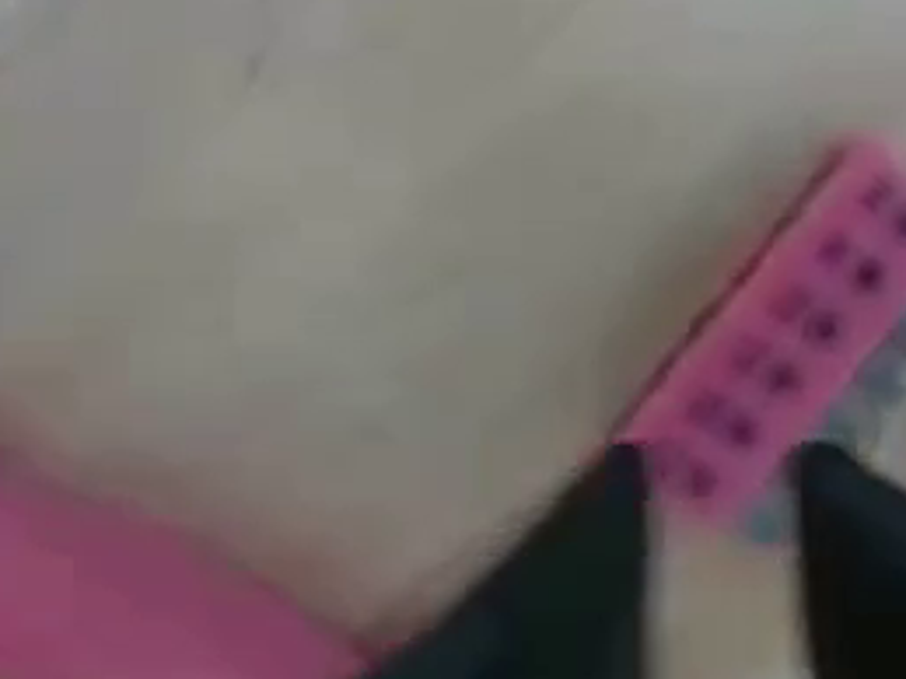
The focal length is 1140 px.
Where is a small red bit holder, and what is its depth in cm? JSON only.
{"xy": [788, 344], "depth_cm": 13.4}
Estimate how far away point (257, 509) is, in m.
0.142
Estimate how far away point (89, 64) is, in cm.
13.1
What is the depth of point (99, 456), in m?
0.139
